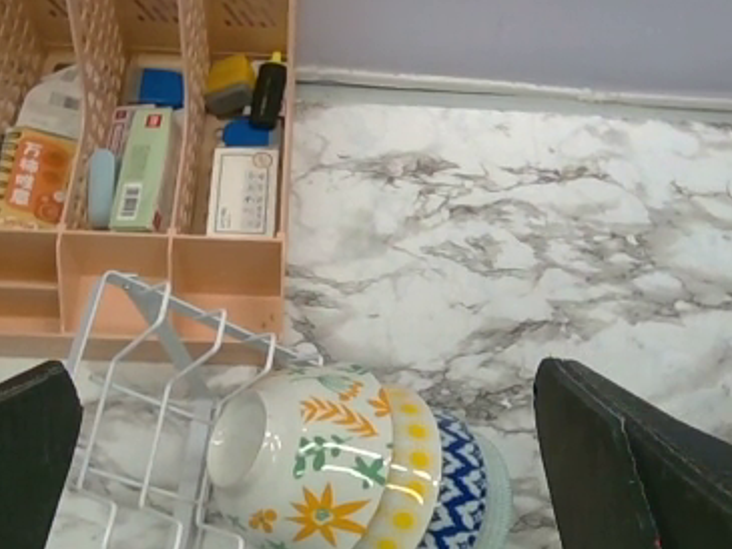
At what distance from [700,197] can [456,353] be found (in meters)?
0.295

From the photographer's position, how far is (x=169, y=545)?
0.543 meters

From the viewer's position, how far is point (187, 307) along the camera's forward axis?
0.450 metres

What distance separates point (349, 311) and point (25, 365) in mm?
259

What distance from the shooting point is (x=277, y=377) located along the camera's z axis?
41.4cm

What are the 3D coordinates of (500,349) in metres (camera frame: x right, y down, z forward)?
(0.109, 0.061, 0.645)

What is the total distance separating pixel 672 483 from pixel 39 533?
0.327 ft

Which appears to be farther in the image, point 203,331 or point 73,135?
point 73,135

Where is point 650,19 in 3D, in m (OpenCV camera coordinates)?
(0.259, -0.233, 0.721)

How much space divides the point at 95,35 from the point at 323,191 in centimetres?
23.1

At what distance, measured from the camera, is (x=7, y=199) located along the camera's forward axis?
620 mm

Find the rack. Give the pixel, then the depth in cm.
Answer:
(191, 545), 54.5 cm

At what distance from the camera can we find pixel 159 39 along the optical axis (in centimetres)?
73.5

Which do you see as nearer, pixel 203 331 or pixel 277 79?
pixel 203 331

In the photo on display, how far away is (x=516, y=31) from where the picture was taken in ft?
2.404

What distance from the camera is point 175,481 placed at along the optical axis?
0.569m

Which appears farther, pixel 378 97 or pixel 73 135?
pixel 378 97

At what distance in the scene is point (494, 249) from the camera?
69.3 cm
